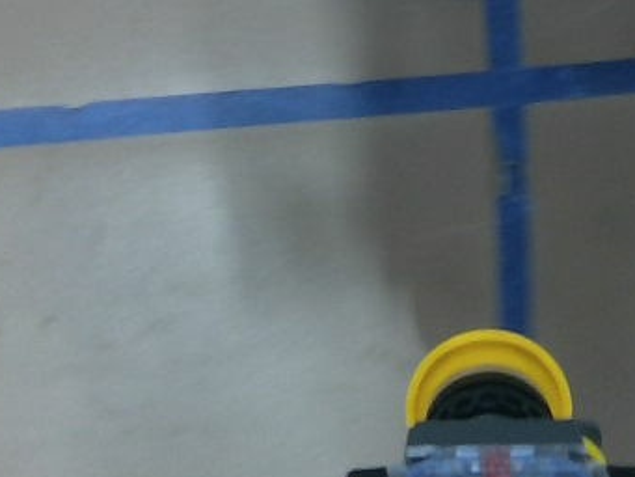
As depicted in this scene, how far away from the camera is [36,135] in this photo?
25.6cm

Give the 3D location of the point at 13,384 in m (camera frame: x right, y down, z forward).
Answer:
(-0.088, 0.043, 0.269)

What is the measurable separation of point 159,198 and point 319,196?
46 millimetres

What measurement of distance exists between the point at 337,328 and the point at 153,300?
5.5cm

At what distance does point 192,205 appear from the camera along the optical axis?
260 millimetres

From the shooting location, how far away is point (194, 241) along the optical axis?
0.262m

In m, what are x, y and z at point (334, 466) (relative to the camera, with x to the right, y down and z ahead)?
(0.006, 0.071, 0.275)

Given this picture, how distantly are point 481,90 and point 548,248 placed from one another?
2.11 inches

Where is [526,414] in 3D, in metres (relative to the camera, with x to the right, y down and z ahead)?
(0.044, 0.038, 0.182)

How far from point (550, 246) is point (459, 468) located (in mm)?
130

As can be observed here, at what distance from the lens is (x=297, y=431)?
272mm

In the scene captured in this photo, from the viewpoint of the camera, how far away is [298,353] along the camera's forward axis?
0.879ft

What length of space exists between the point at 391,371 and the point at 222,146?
86 mm

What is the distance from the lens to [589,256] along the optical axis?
26.3 cm

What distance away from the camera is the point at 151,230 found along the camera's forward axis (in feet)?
0.856

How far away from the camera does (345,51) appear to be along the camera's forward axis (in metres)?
0.252

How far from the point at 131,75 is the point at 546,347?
15.0cm

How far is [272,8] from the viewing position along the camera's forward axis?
0.819 feet
